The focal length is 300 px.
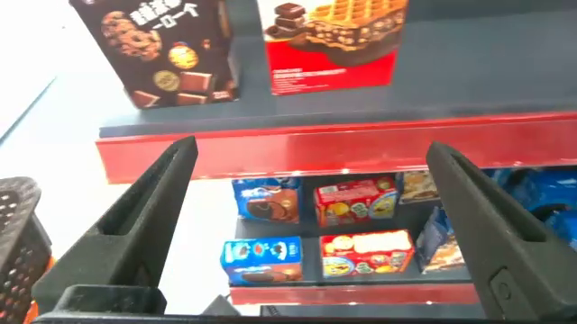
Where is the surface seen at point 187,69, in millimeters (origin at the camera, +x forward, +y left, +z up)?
(223, 75, 73)

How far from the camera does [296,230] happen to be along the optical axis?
0.576m

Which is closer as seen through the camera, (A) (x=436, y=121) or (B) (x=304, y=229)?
(A) (x=436, y=121)

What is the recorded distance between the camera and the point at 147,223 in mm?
82

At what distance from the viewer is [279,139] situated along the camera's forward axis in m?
0.232

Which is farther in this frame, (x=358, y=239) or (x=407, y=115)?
(x=358, y=239)

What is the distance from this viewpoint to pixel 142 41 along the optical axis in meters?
0.204

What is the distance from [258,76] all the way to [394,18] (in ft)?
0.394

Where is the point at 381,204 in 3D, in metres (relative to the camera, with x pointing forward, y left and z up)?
(0.533, -0.170, -0.068)

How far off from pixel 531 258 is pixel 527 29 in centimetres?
31.0

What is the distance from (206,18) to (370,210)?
17.36 inches

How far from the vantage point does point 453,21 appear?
0.300m

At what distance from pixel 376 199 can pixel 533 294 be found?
466 mm

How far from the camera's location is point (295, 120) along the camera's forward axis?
0.762ft

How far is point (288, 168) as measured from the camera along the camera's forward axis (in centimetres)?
24.3

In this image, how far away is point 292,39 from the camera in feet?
0.693

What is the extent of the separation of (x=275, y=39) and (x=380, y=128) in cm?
10.1

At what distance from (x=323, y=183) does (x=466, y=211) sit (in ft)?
1.541

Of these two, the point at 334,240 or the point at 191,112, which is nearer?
the point at 191,112

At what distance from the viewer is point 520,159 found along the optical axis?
233 mm

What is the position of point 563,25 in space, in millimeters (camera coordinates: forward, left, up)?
(280, -262, 134)
